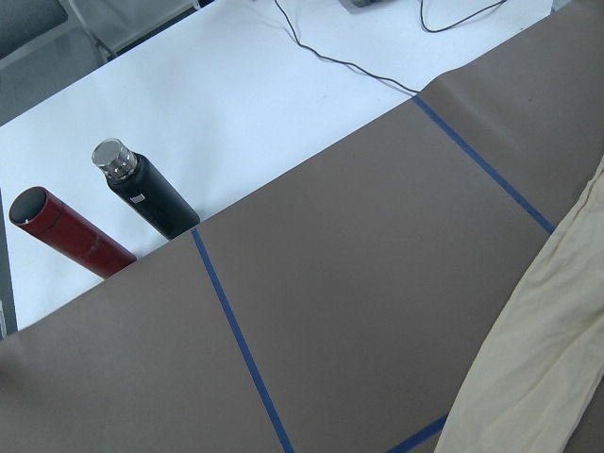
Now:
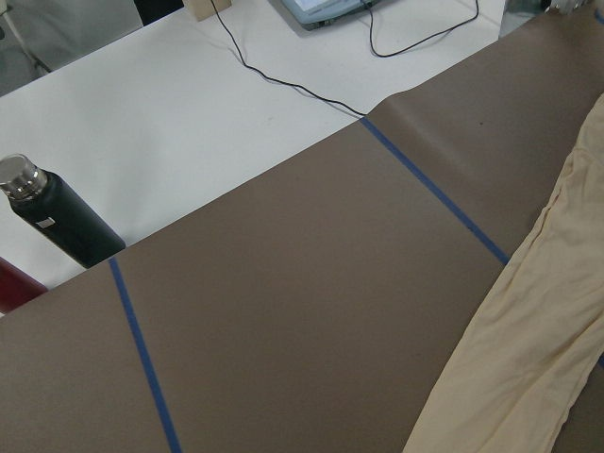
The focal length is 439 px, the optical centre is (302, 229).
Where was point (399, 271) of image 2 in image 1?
[452, 240]
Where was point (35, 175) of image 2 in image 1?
[128, 157]
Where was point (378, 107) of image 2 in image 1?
[430, 85]
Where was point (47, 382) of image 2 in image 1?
[148, 333]
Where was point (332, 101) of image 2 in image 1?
[384, 78]
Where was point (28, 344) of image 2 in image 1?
[130, 303]
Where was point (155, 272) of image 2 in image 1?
[232, 241]
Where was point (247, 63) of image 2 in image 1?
[301, 42]
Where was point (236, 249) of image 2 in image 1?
[302, 221]
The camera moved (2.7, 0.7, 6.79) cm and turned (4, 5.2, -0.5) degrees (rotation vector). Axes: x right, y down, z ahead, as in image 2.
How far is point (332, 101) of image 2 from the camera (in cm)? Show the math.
In image 1: (384, 78)
Lens distortion: small
Corrected for the turn = (384, 78) rotated by (-4, -5.2, 0.5) degrees = (343, 114)
Disparity in y = 114 - 101 = 13 px
Pixels from centre = 114 - 229 = -115 px
Depth = (focal length * move down - pixels from centre * move ahead) / disparity = (439 * 0.7 - (-115) * 6.79) / 13 = (307.3 - (-780.85)) / 13 = 1088.15 / 13 = 83.7 cm
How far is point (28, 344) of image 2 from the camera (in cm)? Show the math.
In image 1: (130, 303)
Lens distortion: small
Corrected for the turn = (130, 303) rotated by (-4, -5.2, 0.5) degrees = (78, 337)
Disparity in x = 78 - 28 = 50 px
Pixels from centre = 78 - 302 = -224 px
Depth = (focal length * move right - pixels from centre * move ahead) / disparity = (439 * 2.7 - (-224) * 6.79) / 50 = (1185.3 - (-1520.96)) / 50 = 2706.26 / 50 = 54.1 cm
